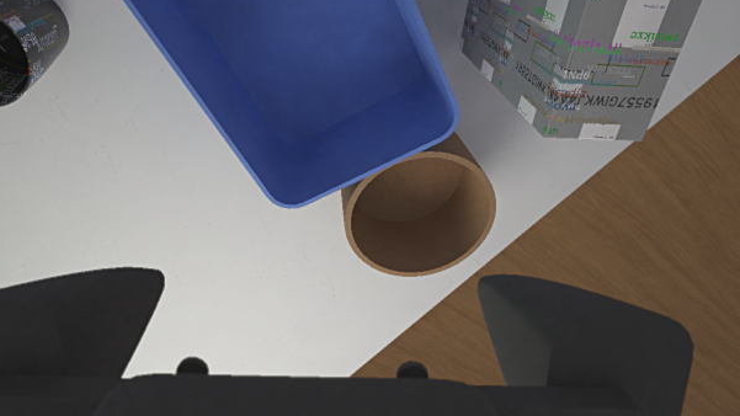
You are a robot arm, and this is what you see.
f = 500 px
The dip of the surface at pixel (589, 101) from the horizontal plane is 0°.
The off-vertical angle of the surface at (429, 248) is 1°.
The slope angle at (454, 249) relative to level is 89°.
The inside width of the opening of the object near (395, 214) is 11.0 cm.
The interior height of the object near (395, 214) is 6.9 cm.
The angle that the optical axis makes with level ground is 54°.
